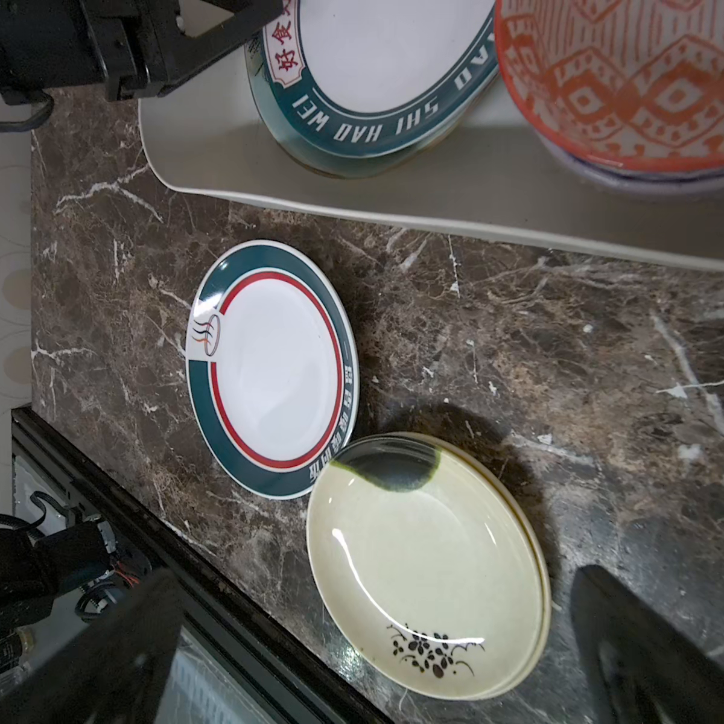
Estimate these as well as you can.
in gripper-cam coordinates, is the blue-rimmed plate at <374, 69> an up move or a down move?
Head up to aim at the blue-rimmed plate at <374, 69>.
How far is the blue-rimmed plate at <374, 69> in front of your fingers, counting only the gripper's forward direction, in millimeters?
Estimated 207 mm.
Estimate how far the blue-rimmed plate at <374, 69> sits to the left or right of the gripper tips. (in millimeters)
Roughly 2 mm to the right.
